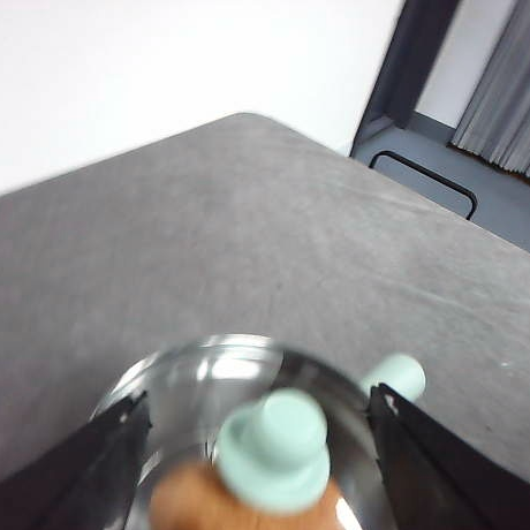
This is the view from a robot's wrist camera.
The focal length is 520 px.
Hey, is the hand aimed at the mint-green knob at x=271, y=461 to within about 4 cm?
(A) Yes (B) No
(B) No

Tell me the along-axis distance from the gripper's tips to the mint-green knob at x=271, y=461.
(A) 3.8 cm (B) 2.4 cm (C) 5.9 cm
(C) 5.9 cm

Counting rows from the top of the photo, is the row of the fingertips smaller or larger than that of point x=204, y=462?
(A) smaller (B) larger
(A) smaller

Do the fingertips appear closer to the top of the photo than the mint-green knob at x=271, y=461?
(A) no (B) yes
(B) yes

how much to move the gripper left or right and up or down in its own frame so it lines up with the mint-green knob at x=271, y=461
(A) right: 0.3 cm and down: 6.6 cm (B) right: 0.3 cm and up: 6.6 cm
(A) right: 0.3 cm and down: 6.6 cm

